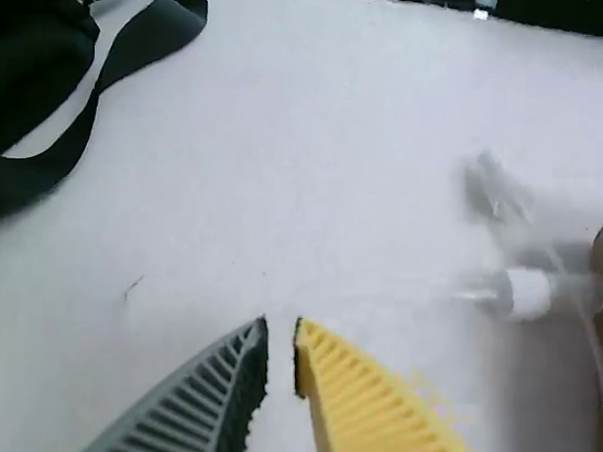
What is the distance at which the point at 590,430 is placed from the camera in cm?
16.6

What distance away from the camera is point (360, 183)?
22.4 centimetres

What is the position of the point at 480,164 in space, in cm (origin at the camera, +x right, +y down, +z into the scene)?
(7.9, -2.7, 22.1)

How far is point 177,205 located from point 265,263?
0.048 metres

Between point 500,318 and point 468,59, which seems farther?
point 468,59

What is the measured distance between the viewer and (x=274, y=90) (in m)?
0.257

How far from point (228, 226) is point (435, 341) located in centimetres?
9.4

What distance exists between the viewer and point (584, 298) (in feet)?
0.589

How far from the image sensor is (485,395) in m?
0.172

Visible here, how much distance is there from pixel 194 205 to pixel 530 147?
15.9 cm

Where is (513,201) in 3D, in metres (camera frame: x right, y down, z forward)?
(0.085, -0.010, 0.202)

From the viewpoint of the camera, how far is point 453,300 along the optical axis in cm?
19.2

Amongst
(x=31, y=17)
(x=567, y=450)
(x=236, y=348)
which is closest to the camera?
(x=236, y=348)

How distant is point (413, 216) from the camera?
0.214 meters

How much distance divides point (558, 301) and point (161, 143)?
7.05 inches

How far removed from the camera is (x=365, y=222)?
0.695 feet

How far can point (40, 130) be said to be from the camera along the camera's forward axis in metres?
0.236

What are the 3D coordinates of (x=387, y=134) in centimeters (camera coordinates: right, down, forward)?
(4.2, -4.4, 24.2)

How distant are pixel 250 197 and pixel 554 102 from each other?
0.537ft

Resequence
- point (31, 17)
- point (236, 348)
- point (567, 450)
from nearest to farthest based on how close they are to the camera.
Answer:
1. point (236, 348)
2. point (567, 450)
3. point (31, 17)

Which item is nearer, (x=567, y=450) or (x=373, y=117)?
(x=567, y=450)

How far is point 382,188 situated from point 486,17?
0.492 feet

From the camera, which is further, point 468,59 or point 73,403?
point 468,59
